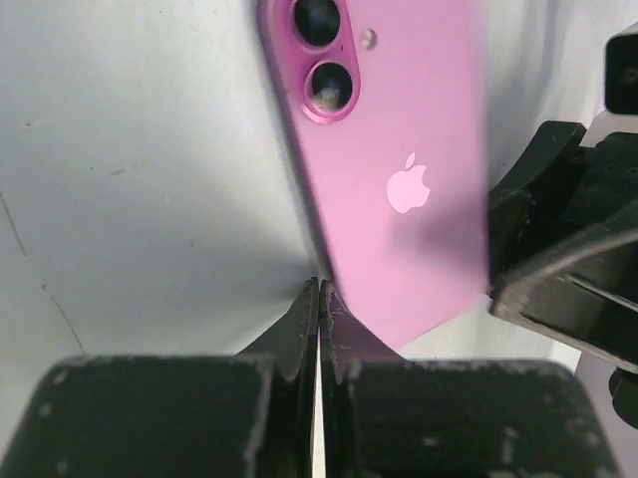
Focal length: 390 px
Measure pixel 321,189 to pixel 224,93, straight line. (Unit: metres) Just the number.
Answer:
0.04
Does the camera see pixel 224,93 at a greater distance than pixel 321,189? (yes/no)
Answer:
no
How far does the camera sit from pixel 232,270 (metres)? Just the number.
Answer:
0.12
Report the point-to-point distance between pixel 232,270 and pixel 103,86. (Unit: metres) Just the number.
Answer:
0.06
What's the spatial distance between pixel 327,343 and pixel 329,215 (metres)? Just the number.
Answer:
0.05
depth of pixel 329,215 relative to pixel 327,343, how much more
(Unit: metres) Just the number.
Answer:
0.04
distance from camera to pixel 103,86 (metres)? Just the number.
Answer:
0.09
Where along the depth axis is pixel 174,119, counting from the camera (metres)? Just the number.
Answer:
0.10
